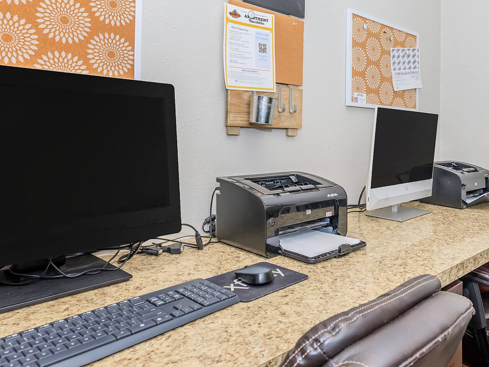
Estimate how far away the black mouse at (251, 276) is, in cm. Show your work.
Opposite edges: (236, 278), (272, 272)
True span ≈ 8.8 cm
Span in pixels = √((272 - 236)² + (278 - 272)²) = 36 px
Focal length ≈ 430 px
Depth = focal length × true span / span in pixels = 430 × 8.8 / 36 = 105.1 cm
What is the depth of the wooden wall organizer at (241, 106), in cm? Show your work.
Opposite edges: (225, 110), (302, 110)
True span ≈ 31.7 cm
Span in pixels = 302 - 225 = 77 px
Depth = focal length × true span / span in pixels = 430 × 31.7 / 77 = 177.0 cm
